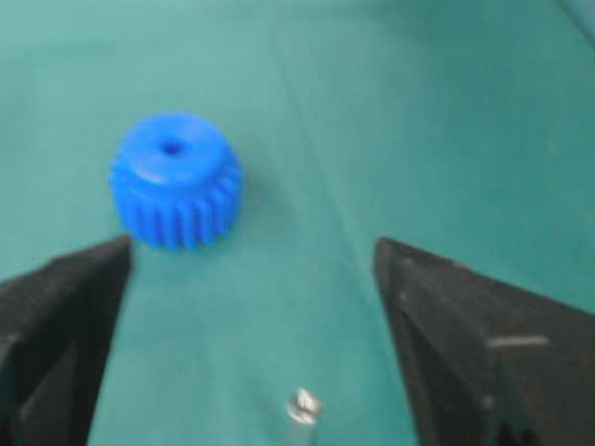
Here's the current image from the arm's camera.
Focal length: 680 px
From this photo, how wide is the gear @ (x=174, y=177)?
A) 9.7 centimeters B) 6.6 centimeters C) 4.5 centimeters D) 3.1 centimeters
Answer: B)
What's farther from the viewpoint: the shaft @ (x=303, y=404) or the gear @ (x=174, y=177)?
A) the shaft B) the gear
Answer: B)
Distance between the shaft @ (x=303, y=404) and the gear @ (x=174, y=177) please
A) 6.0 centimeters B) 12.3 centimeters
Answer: B)
